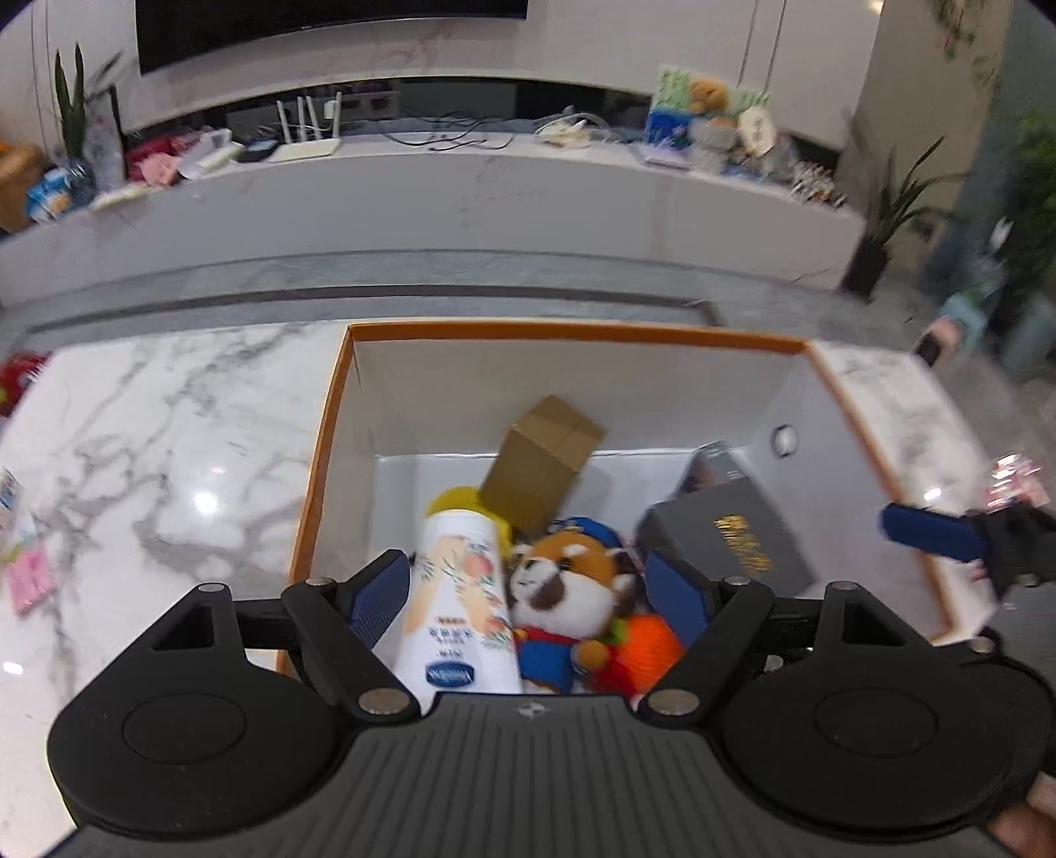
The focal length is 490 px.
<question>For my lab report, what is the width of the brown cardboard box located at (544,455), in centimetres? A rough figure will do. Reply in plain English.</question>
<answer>In reality, the brown cardboard box located at (544,455) is 5 centimetres wide.</answer>
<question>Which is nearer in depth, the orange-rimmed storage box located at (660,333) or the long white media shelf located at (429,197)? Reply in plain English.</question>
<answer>In the comparison between the orange-rimmed storage box located at (660,333) and the long white media shelf located at (429,197), the closer to the camera is the orange-rimmed storage box.</answer>
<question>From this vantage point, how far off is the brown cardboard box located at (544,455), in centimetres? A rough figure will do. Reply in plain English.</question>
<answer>Relative to the camera, the brown cardboard box located at (544,455) sits at a depth of 26 centimetres.</answer>
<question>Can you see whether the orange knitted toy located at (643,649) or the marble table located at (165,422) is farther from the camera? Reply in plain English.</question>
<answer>Seen from the camera, of the orange knitted toy located at (643,649) and the marble table located at (165,422) the further one is the marble table.</answer>
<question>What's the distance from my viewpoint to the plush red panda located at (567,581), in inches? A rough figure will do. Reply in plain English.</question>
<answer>In this image, the depth of the plush red panda located at (567,581) is roughly 9 inches.</answer>
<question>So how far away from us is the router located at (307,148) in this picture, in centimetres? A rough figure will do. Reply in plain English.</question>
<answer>The camera sees the router located at (307,148) at a depth of 113 centimetres.</answer>
